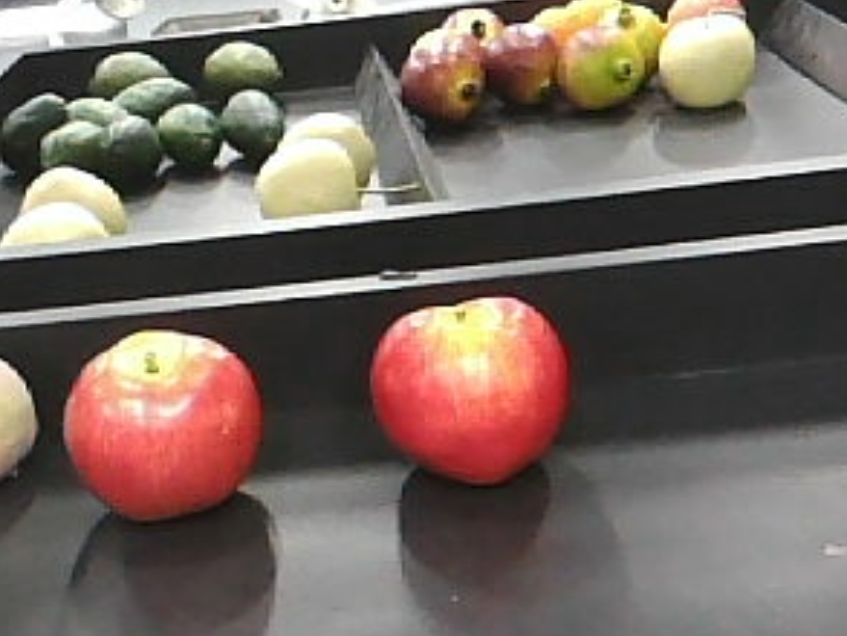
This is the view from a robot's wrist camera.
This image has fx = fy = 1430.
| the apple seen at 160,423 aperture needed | 9.6 cm. |
